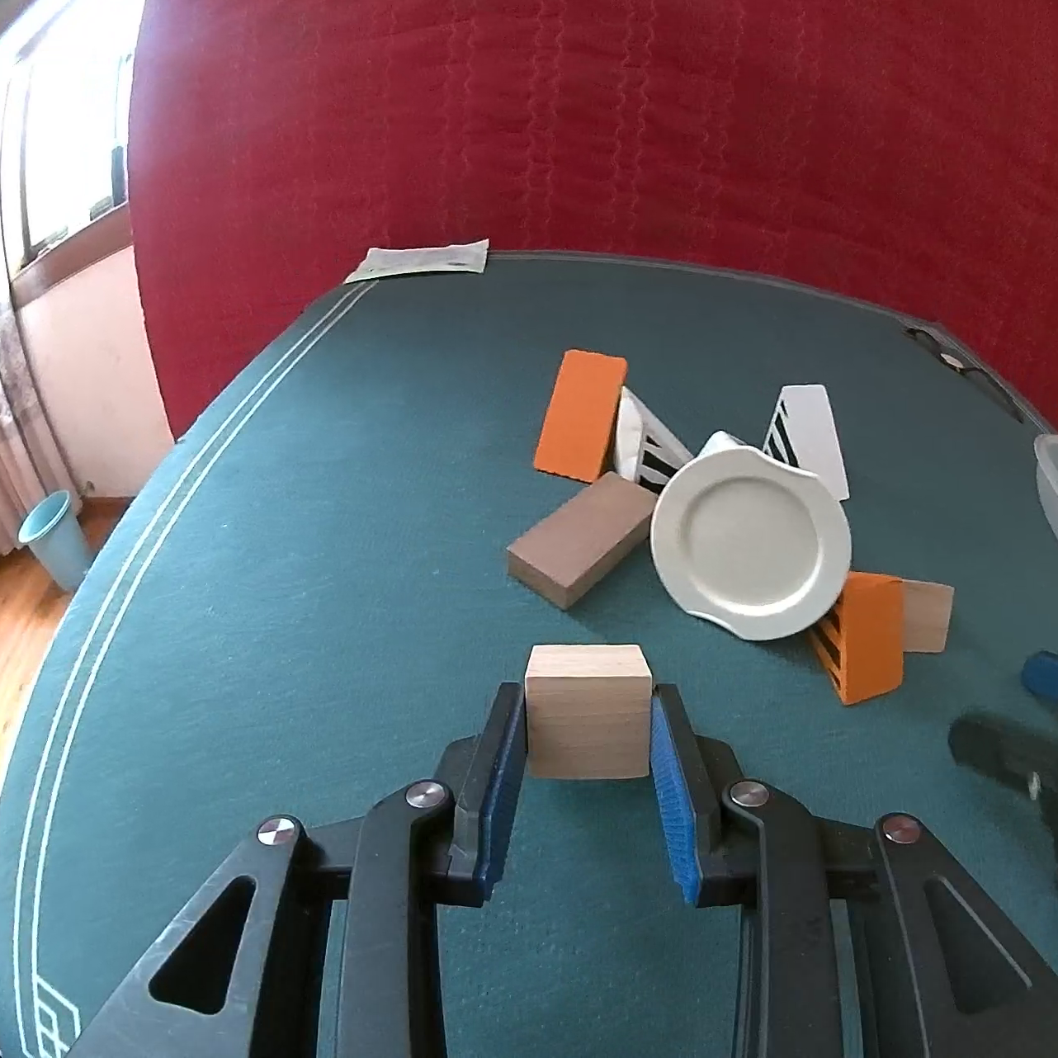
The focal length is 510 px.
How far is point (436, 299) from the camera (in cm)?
37.7
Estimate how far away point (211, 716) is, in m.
0.128
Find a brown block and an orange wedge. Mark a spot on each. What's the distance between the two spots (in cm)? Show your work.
Brown block: at (578, 547), depth ≈ 17.4 cm
Orange wedge: at (866, 636), depth ≈ 15.5 cm
Difference across the image ≈ 10.3 cm
Depth difference = 17.4 - 15.5 = 1.9 cm
Distance = √(difference across the image² + depth difference²) = √(10.3² + 1.9²) = 10.5 cm
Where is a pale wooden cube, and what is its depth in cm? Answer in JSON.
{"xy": [588, 712], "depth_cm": 11.5}
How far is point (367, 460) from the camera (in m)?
0.222
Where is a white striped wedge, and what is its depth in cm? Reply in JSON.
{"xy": [804, 431], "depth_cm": 22.4}
